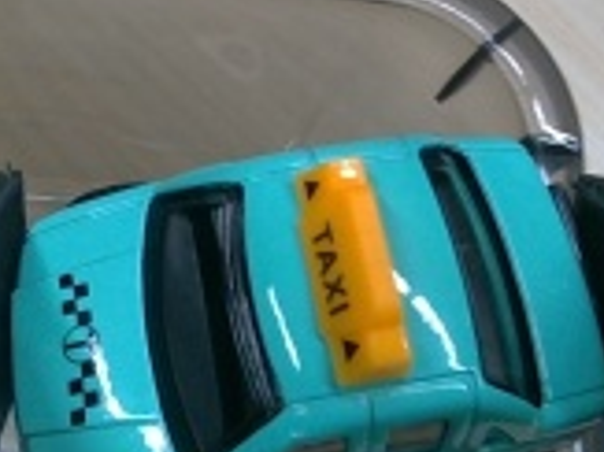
For this image, determine the depth of the surface at (x=183, y=446).
(A) 7 centimetres
(B) 4 centimetres
A
What's the spatial distance between the surface at (x=602, y=109) and the surface at (x=183, y=446)?
(A) 26 centimetres
(B) 13 centimetres
A
Could you figure out which of the surface at (x=416, y=57) and the surface at (x=598, y=120) is farther away?
(A) the surface at (x=416, y=57)
(B) the surface at (x=598, y=120)
B
how far between the surface at (x=494, y=287) and the surface at (x=190, y=287)
A rough figure will do.
3 centimetres.
How far from the camera would you say the surface at (x=190, y=287) is?
(A) 7 centimetres
(B) 4 centimetres
A
13 centimetres — is the surface at (x=602, y=109) closer than that to the camera?
(A) No
(B) Yes
A
Looking at this photo, what's the depth of the surface at (x=450, y=379)?
(A) 1 centimetre
(B) 4 centimetres
(C) 7 centimetres
(D) 2 centimetres
C
what is distance of the surface at (x=494, y=287) to the camera
(A) 15 centimetres
(B) 8 centimetres
B
